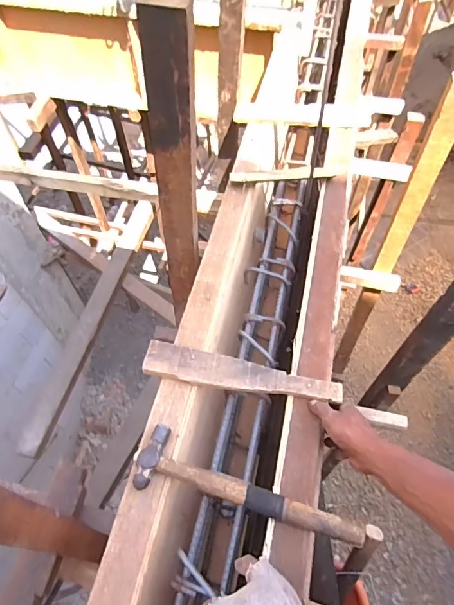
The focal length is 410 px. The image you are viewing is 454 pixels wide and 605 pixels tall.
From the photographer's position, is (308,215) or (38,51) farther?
(38,51)

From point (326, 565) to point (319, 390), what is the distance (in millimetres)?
480

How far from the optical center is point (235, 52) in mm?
1030

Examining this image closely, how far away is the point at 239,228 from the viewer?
0.902m

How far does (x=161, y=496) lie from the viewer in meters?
0.608

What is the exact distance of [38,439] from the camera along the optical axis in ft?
6.593

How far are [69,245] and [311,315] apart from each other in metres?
2.352

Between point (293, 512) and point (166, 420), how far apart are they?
240mm

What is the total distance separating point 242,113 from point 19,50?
1.012m

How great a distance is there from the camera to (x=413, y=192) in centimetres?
126.7

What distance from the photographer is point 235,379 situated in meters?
0.683

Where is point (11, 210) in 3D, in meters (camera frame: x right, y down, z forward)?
(-1.250, -0.533, 2.380)

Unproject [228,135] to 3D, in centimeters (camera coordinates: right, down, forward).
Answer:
(0.5, -50.1, 122.5)

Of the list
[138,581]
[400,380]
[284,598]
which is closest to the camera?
[284,598]

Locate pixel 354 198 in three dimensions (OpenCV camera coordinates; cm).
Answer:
(85.6, -70.4, 275.8)

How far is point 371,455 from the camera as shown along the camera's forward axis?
21.14 inches

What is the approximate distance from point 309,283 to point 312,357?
160 mm

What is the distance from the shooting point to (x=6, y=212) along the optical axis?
2.338 meters

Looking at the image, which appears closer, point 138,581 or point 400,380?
point 138,581

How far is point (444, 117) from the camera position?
3.429 feet

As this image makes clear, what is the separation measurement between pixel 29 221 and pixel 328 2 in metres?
2.003

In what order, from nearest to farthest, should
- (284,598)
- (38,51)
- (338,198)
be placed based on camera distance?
(284,598) → (338,198) → (38,51)
